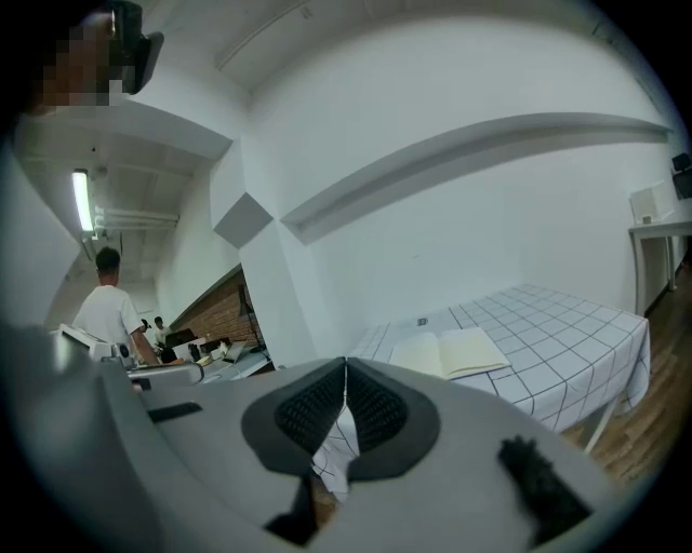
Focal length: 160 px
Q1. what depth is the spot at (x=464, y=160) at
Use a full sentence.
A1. The distance from the camera to the spot at (x=464, y=160) is 58.5 cm.

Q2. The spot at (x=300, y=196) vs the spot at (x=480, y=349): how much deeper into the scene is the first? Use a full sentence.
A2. The difference in camera distance, the spot at (x=300, y=196) minus the spot at (x=480, y=349), is 45.0 cm.

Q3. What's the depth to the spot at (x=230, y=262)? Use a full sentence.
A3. The depth of the spot at (x=230, y=262) is 109.6 cm.

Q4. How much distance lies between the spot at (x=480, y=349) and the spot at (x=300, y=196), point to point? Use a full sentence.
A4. Going straight from the spot at (x=480, y=349) to the spot at (x=300, y=196) covers 92.9 cm.

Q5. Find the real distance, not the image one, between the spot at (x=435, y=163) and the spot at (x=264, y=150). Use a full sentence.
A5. A straight line from the spot at (x=435, y=163) to the spot at (x=264, y=150) would be 101.9 cm long.

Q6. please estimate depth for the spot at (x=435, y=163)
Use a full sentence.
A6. By my estimate, the spot at (x=435, y=163) is 64.1 cm from the camera.

